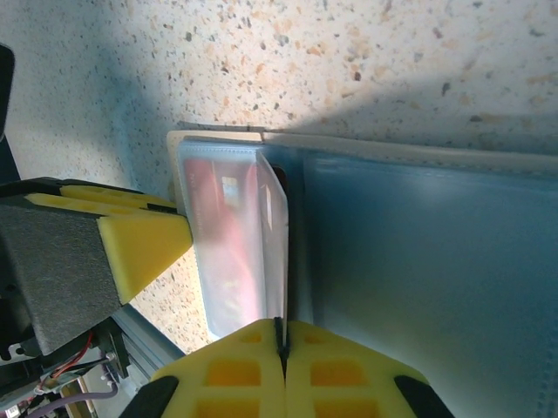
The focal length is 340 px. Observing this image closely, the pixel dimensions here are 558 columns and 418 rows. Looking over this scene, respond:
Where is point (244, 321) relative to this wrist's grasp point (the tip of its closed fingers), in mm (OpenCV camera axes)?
(-17, 12, 54)

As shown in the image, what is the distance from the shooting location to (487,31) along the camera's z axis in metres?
0.064

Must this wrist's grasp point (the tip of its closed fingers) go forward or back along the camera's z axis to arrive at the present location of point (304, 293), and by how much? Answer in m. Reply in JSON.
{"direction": "forward", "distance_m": 0.027}

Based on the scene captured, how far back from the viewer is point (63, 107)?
0.881 ft

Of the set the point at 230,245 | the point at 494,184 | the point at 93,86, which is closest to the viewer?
the point at 494,184

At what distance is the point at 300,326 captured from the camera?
0.085m

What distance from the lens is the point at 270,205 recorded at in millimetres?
101

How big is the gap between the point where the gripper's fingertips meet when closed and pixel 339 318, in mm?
26

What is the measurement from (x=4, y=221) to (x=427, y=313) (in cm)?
13.7

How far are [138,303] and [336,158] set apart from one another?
0.811 ft

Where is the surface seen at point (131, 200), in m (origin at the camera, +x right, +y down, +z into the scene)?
(-0.070, -0.006, 0.160)

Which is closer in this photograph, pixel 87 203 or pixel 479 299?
pixel 479 299

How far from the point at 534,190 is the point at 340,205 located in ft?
0.149

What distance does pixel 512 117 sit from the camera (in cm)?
6.5

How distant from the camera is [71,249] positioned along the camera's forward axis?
0.122m

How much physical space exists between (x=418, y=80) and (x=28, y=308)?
5.76 inches

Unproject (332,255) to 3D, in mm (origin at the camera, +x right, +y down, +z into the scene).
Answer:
(16, 13, 105)

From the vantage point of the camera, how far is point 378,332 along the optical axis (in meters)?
0.102

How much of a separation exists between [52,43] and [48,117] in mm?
91

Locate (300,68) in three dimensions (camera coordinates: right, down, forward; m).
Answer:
(0.006, -0.041, 0.097)

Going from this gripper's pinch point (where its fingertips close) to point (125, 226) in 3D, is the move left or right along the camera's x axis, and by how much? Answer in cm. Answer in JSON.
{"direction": "left", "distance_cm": 5.9}

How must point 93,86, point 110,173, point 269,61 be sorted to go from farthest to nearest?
point 110,173
point 93,86
point 269,61

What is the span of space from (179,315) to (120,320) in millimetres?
166

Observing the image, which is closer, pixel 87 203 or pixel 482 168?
pixel 482 168

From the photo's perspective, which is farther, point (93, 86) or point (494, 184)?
point (93, 86)

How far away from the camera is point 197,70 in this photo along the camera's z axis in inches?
5.16

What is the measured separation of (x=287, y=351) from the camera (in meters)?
0.073
